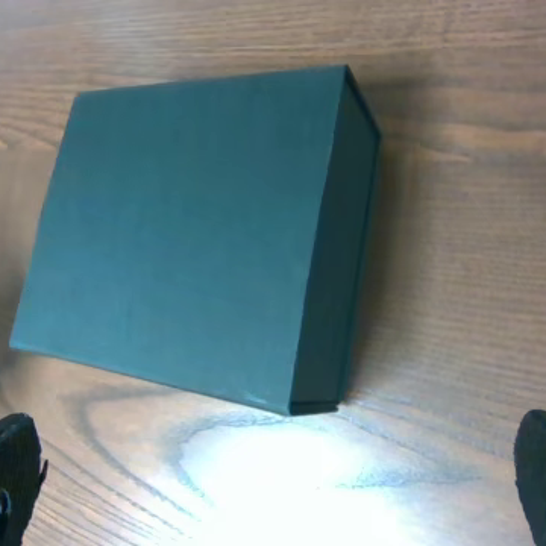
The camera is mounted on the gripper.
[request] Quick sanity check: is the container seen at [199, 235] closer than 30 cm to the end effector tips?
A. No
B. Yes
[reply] B
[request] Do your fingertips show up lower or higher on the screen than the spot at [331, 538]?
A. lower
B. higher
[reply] B
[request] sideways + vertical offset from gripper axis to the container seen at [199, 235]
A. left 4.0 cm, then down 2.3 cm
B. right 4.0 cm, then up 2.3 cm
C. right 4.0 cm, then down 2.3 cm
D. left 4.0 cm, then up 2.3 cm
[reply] A
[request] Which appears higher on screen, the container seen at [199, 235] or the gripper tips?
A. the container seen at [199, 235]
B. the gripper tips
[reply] A
